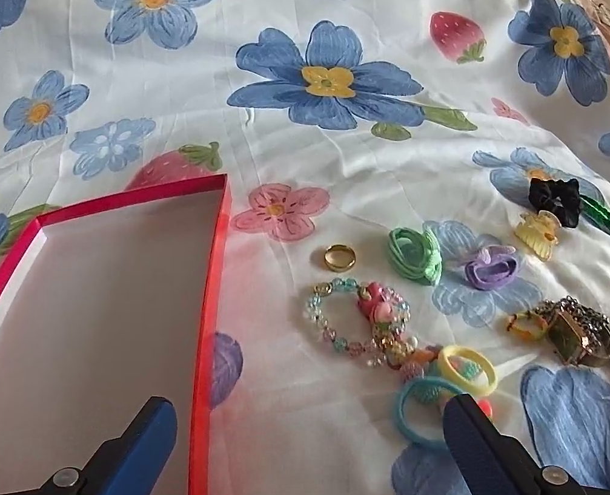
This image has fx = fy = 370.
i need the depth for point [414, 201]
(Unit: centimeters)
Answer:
31.8cm
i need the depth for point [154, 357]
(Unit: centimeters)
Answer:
20.6cm
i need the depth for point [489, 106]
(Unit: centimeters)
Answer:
53.8cm
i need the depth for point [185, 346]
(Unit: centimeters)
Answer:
21.2cm
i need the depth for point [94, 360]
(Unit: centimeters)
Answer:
20.5cm
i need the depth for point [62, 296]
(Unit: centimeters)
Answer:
25.1cm
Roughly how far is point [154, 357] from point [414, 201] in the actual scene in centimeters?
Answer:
24.2cm
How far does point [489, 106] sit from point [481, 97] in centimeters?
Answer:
2.8cm
